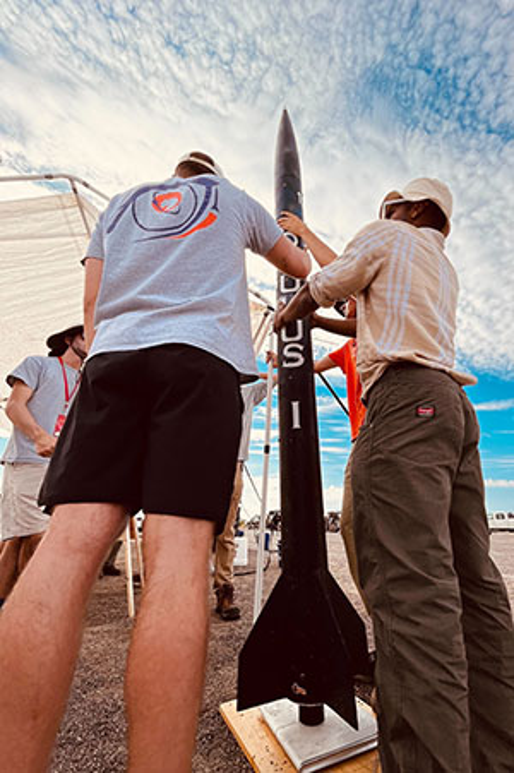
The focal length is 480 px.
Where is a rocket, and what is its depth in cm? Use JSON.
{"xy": [305, 588], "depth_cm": 188.5}
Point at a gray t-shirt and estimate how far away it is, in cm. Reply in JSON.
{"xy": [179, 268], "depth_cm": 139.9}
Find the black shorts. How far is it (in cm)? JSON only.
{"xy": [151, 434], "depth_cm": 123.6}
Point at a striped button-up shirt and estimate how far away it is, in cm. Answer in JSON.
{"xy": [396, 299], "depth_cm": 164.5}
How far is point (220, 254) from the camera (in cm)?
144.8
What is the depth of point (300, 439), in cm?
213.1
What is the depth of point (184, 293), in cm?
137.7
